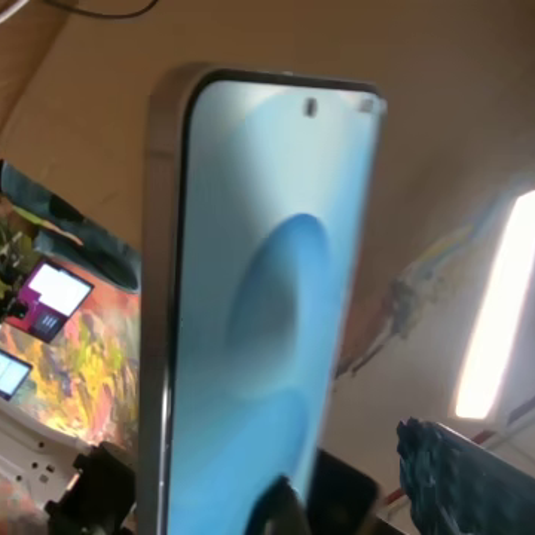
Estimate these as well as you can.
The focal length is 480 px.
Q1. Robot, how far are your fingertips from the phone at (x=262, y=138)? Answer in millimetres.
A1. 59

